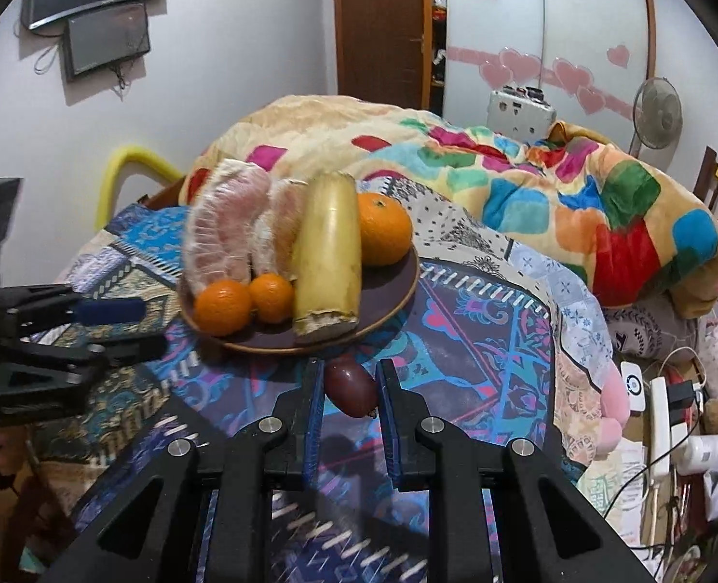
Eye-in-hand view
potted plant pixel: not in the image
d(point [374, 348], the plate at [394, 286]): 4.9 centimeters
d(point [243, 307], point [414, 121]): 81.8 centimeters
